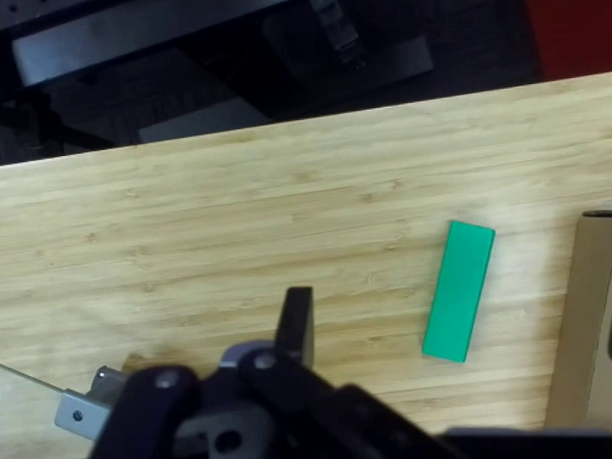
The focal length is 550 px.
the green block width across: 1.2 inches.
